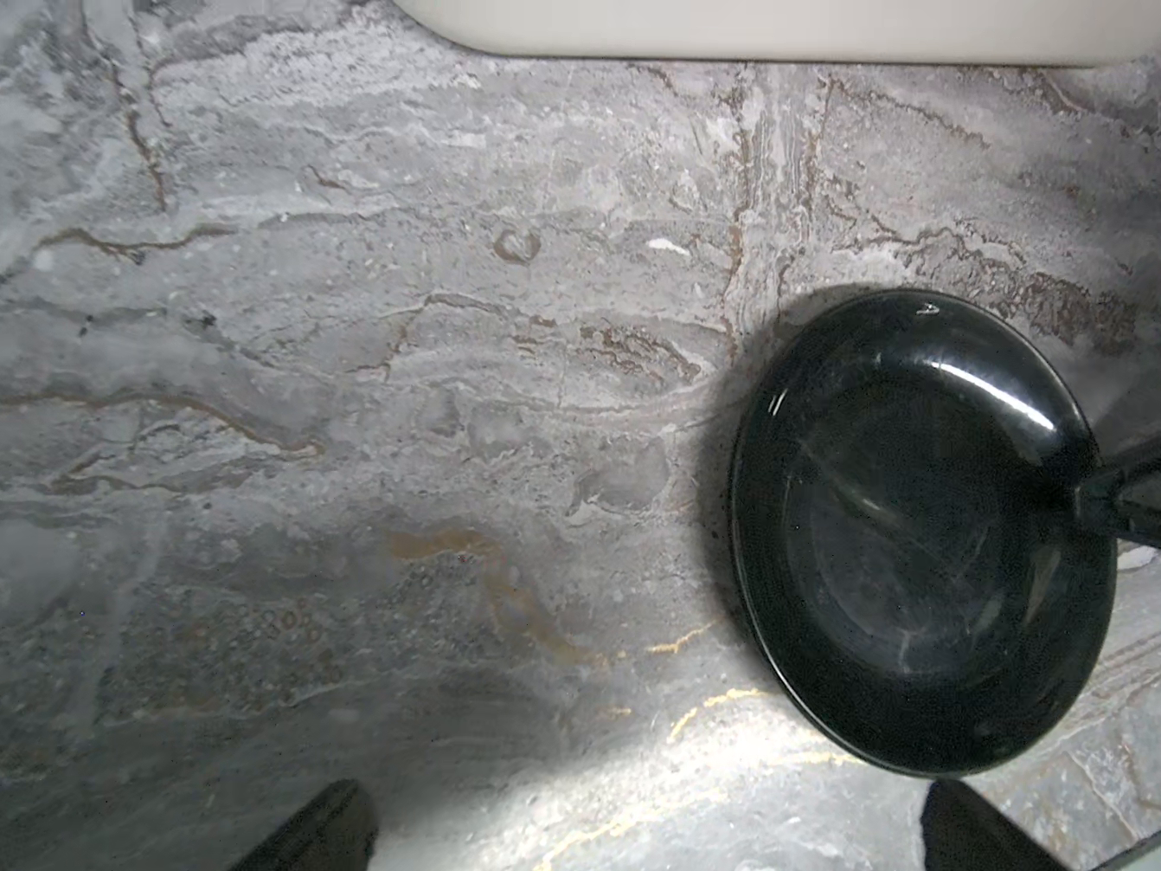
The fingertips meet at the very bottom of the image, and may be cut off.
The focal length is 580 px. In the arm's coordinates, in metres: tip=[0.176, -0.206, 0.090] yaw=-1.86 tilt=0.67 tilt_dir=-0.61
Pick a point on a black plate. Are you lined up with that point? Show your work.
Black plate: pixel (925, 582)
Going straight down, the gripper lands at: (575, 715)
Error right in the image ≈ 0.124 m
Error up in the image ≈ 0.036 m
Image right, in the arm's axes = (cos(yaw), sin(yaw)) = (cos(-1.86), sin(-1.86)) = (-0.285, -0.958)
Image up, in the arm's axes = (-sin(yaw), cos(yaw)) = (0.958, -0.285)
Move = error right × image right + error up × image up = 0.124 × (-0.285, -0.958) + 0.036 × (0.958, -0.285) = (-0.001, -0.129) m
Goal = tip + move = (0.176, -0.206) + (-0.001, -0.129) = (0.175, -0.335) m
Distance to move = √((-0.001)² + (-0.129)²) = 0.129 m
Lined up (within 0.02 m)? 0.129 ≥ 0.02, so no
